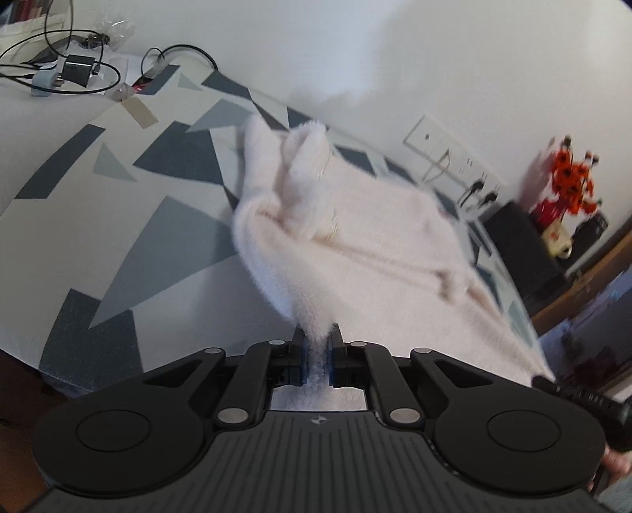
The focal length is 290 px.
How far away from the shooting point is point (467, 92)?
1.855 feet

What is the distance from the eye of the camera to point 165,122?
1.113 ft

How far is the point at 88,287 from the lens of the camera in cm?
17.0

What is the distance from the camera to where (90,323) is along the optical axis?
157 millimetres

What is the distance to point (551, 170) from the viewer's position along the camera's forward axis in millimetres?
734

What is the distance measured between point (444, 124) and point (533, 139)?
33.3 cm

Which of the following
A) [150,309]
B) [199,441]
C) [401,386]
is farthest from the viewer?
[150,309]

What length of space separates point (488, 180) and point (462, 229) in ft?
0.713

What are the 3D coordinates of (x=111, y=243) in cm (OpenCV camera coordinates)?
(-17.4, -1.2, 20.2)

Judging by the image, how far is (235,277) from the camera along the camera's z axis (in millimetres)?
259

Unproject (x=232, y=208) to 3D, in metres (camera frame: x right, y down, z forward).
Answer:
(-0.093, -0.054, 0.308)

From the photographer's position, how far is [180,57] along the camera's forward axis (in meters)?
0.450

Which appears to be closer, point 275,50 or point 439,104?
point 275,50

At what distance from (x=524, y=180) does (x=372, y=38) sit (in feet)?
2.199

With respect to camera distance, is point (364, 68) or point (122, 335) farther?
point (364, 68)

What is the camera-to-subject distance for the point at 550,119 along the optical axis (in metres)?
0.597

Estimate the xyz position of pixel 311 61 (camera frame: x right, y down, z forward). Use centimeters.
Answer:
(-1.3, -41.3, 51.7)

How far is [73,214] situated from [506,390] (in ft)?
0.980

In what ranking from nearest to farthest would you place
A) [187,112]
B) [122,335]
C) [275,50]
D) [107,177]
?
1. [122,335]
2. [107,177]
3. [187,112]
4. [275,50]

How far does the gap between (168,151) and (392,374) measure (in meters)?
0.345

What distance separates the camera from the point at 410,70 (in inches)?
20.92

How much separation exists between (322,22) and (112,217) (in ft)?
1.746

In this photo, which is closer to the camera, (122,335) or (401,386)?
(401,386)
